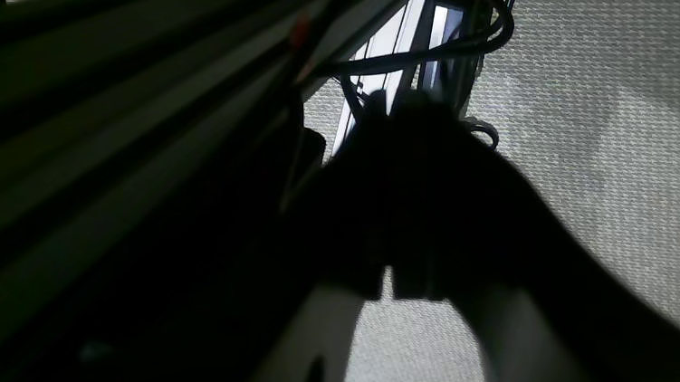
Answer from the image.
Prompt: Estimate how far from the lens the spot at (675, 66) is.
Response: 16.5 inches

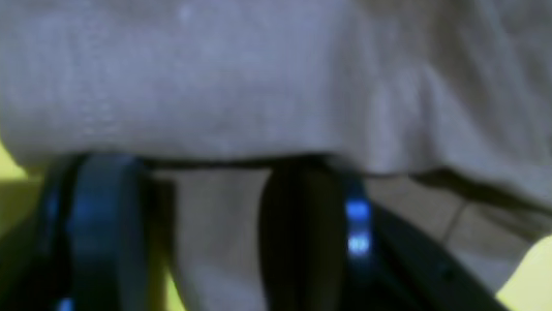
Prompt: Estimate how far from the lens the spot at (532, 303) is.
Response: 6.1 inches

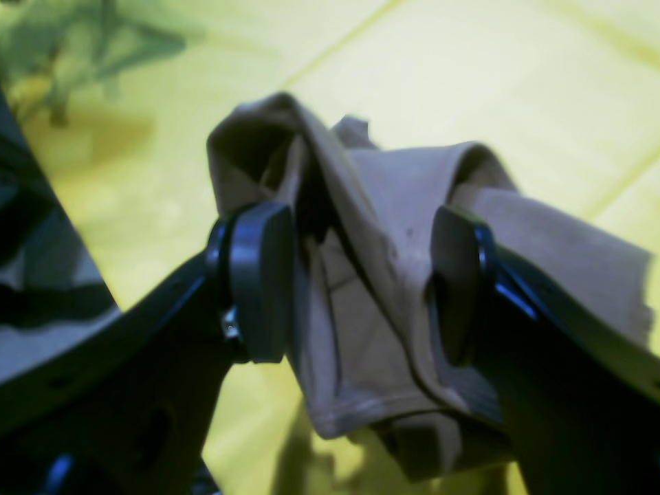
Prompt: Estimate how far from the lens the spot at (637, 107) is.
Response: 9.8 inches

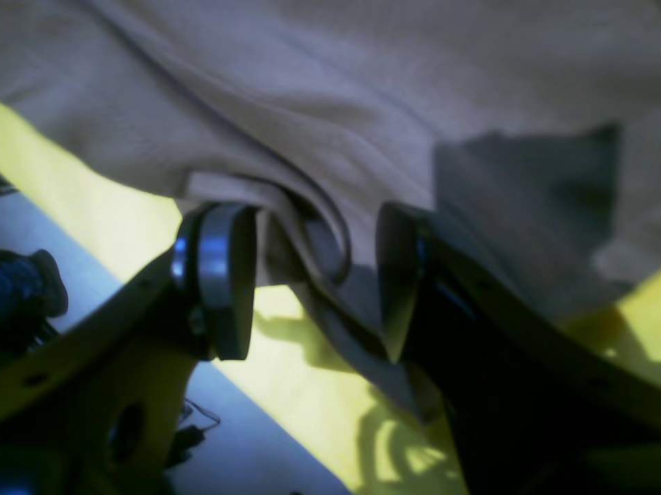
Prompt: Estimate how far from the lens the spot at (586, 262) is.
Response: 4.3 inches

